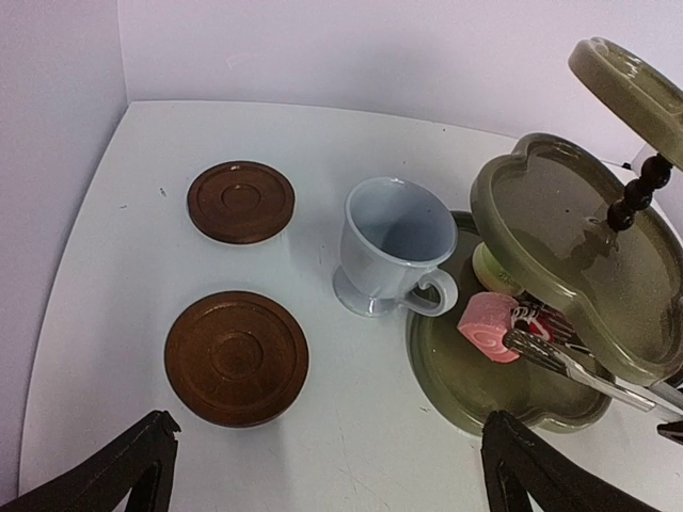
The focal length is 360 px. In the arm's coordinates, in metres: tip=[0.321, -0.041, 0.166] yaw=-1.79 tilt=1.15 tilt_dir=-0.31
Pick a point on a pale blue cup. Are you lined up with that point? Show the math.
Pale blue cup: at (390, 257)
Going straight down, the gripper lands at: (282, 475)
Offset right in the image ≈ 0.053 m
Offset up in the image ≈ 0.127 m
Image right, in the arm's axes = (cos(yaw), sin(yaw)) = (cos(-1.79), sin(-1.79)) = (-0.217, -0.976)
Image up, in the arm's axes = (-sin(yaw), cos(yaw)) = (0.976, -0.217)
Move = offset right * image right + offset up * image up = 0.053 * (-0.217, -0.976) + 0.127 * (0.976, -0.217) = (0.112, -0.079) m
New position = tip + move = (0.321, -0.041) + (0.112, -0.079) = (0.433, -0.120) m
Length of the move = sqrt(0.112^2 + (-0.079)^2) = 0.137 m
Lined up (within 0.02 m)? 0.137 >= 0.02, so no
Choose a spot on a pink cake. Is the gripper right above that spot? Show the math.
Pink cake: at (490, 325)
Going straight down, the gripper lands at: (282, 475)
Offset right in the image ≈ 0.154 m
Offset up in the image ≈ 0.108 m
Image right, in the arm's axes = (cos(yaw), sin(yaw)) = (cos(-1.79), sin(-1.79)) = (-0.217, -0.976)
Image up, in the arm's axes = (-sin(yaw), cos(yaw)) = (0.976, -0.217)
Move = offset right * image right + offset up * image up = 0.154 * (-0.217, -0.976) + 0.108 * (0.976, -0.217) = (0.072, -0.174) m
New position = tip + move = (0.321, -0.041) + (0.072, -0.174) = (0.393, -0.215) m
Length of the move = sqrt(0.072^2 + (-0.174)^2) = 0.188 m
Lined up (within 0.02 m)? 0.188 >= 0.02, so no
